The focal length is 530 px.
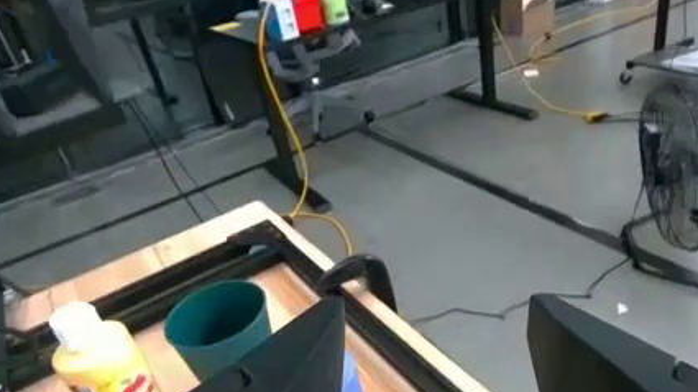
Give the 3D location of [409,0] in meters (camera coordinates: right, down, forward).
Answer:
(0.279, -0.878, 2.422)

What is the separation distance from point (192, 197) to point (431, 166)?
4.139ft

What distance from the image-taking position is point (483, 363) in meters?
1.54

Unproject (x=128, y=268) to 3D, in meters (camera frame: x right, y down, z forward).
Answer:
(-0.288, 0.096, 0.724)

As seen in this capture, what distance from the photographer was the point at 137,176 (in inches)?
129.52

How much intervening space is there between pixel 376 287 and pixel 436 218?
1.74 meters

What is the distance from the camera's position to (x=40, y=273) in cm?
246.3

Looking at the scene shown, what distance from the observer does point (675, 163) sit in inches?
62.75

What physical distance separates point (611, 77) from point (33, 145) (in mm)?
3325

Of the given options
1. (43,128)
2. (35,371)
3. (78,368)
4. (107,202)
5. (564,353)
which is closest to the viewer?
(564,353)

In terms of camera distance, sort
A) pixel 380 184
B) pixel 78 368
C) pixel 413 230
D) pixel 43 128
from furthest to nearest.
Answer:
pixel 380 184, pixel 413 230, pixel 43 128, pixel 78 368

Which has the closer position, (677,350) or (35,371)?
(35,371)

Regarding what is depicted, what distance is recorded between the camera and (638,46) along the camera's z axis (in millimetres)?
3754

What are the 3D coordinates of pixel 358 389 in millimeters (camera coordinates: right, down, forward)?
(6, 118, 319)

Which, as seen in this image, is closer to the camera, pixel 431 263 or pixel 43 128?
pixel 43 128

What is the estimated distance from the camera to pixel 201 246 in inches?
29.07

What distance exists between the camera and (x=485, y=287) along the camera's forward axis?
1.83 meters

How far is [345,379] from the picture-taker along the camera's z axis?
11.86 inches

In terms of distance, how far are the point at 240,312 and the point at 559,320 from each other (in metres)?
0.41

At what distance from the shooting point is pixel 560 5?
5057 mm

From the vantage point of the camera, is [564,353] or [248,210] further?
[248,210]

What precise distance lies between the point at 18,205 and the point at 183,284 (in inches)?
120.74

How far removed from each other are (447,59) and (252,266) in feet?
12.83
